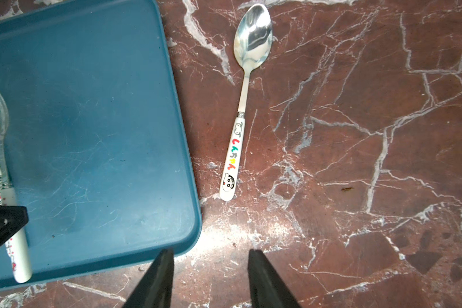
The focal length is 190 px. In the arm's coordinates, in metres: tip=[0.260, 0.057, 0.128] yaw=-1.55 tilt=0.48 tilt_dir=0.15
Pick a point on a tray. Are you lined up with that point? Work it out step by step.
Tray: pixel (74, 61)
Going straight down, the gripper lands at: (218, 200)
Offset right in the image ≈ -0.158 m
Offset up in the image ≈ 0.142 m
Image right, in the arm's axes = (cos(yaw), sin(yaw)) = (cos(-1.55), sin(-1.55)) = (0.021, -1.000)
Image up, in the arm's axes = (-sin(yaw), cos(yaw)) = (1.000, 0.021)
Move = offset right × image right + offset up × image up = -0.158 × (0.021, -1.000) + 0.142 × (1.000, 0.021) = (0.139, 0.161) m
Goal = tip + move = (0.260, 0.057) + (0.139, 0.161) = (0.399, 0.218) m
Length of the move = √(0.139² + 0.161²) = 0.213 m
Lined up (within 0.02 m)? 0.213 ≥ 0.02, so no
